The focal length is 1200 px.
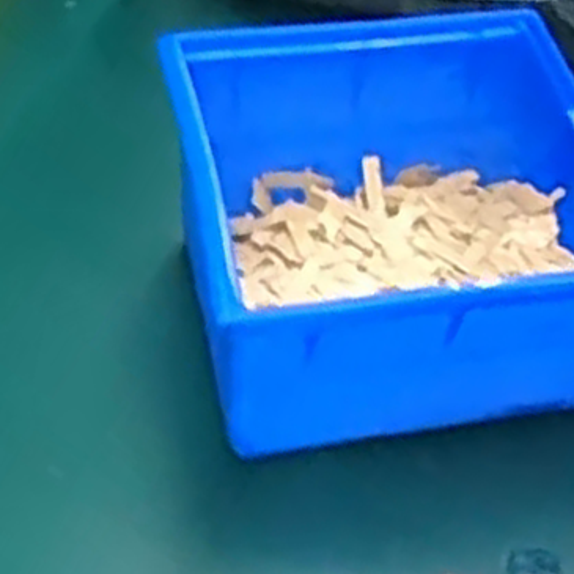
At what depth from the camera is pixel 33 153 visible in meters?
0.42

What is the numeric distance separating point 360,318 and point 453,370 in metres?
0.04

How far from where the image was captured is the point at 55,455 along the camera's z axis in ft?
1.15

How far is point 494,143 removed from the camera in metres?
0.40

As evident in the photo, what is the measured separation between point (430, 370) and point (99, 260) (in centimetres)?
11.8

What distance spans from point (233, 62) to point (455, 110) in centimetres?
8.0

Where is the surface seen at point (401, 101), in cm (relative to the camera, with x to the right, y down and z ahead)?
(3.6, -5.8, 37.0)

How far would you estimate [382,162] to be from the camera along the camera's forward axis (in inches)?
15.07

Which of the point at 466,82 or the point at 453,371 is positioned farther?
the point at 466,82

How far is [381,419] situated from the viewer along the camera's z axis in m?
0.32

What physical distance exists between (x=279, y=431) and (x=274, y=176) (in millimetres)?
90

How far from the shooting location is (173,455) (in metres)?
0.34

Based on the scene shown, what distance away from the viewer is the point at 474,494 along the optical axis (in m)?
0.33

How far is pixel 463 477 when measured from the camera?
331 millimetres

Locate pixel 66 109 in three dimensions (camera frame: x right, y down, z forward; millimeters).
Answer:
(-80, -65, 433)

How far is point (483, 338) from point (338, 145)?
0.10m

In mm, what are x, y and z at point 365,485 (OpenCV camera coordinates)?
(21, 53, 331)

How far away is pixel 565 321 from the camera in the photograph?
0.30 meters

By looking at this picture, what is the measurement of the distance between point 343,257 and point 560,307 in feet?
0.28

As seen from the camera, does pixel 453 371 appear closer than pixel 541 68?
Yes

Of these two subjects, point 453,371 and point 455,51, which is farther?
point 455,51
